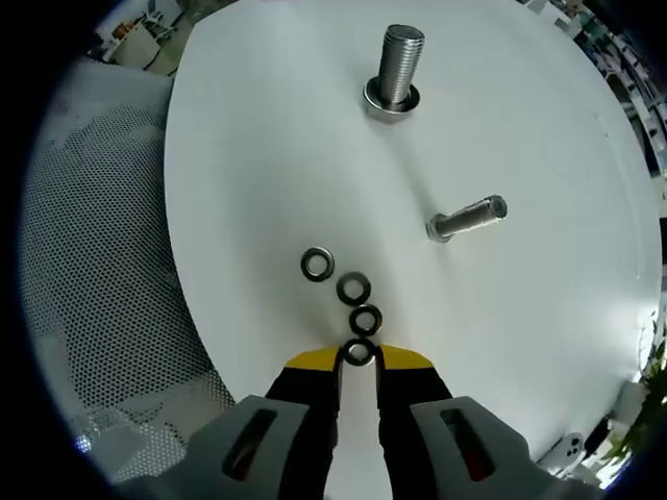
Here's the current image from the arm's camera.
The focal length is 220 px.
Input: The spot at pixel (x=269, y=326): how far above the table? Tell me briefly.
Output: It's 0.0 cm up.
